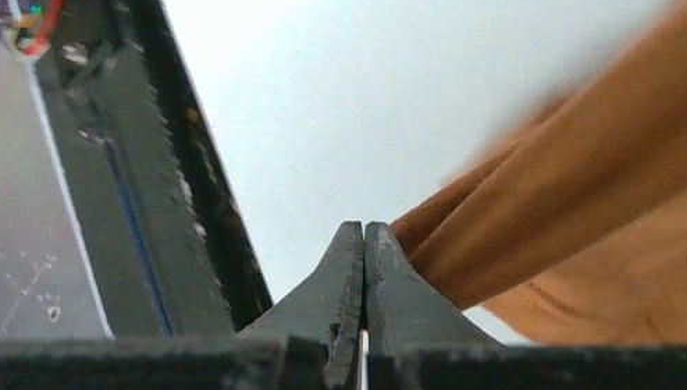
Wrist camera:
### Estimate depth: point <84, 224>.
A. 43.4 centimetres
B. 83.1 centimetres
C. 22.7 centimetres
A.

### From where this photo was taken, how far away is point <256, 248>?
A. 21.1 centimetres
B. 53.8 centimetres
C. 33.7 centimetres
C.

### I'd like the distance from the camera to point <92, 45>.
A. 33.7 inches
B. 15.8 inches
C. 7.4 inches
B.

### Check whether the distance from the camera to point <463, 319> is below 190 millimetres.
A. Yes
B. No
A.

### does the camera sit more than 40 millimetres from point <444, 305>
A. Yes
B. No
A.

